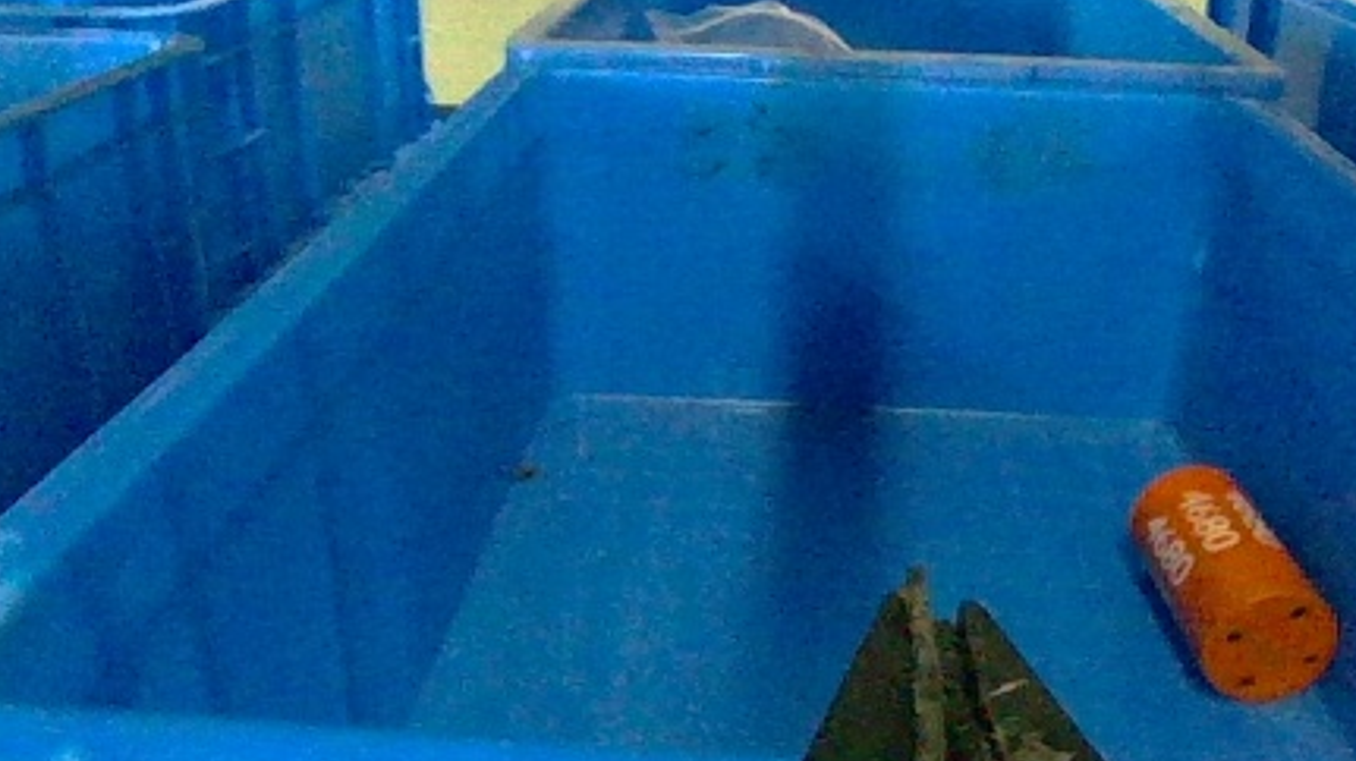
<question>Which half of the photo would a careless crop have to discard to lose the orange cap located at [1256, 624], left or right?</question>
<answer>right</answer>
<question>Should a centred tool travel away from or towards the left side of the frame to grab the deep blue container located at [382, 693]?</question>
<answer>towards</answer>
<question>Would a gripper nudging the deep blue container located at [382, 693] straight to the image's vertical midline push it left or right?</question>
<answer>right</answer>
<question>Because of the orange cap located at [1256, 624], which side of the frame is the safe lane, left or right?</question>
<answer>left</answer>
